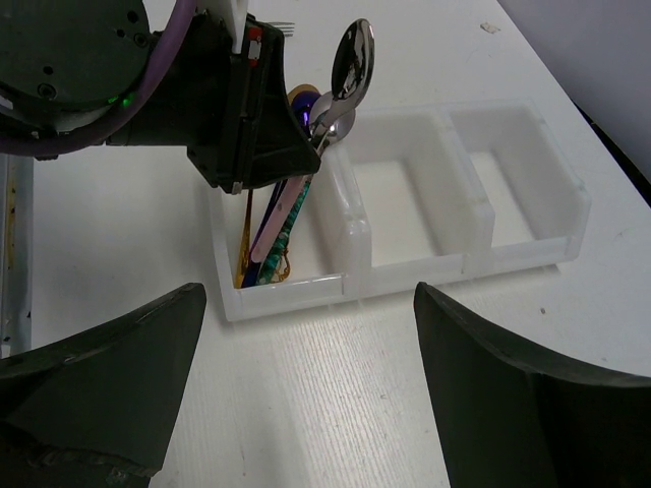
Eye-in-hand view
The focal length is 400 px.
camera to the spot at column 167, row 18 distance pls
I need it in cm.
54.7cm.

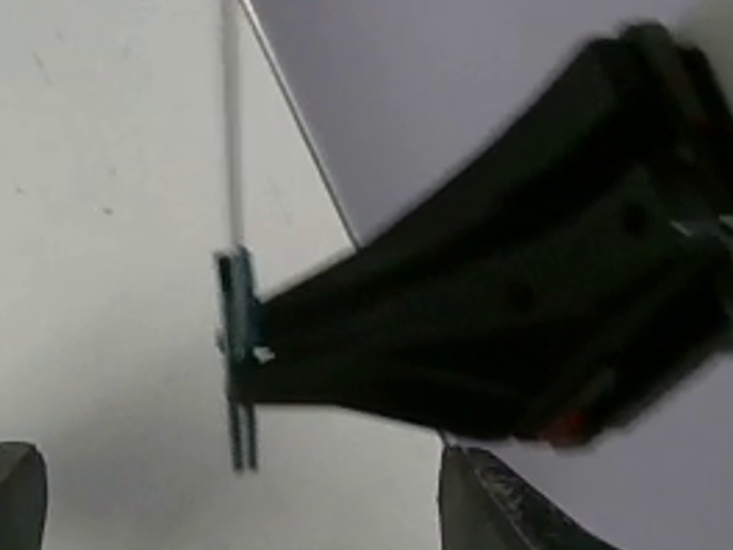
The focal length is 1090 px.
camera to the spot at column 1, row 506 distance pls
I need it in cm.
12.3cm.

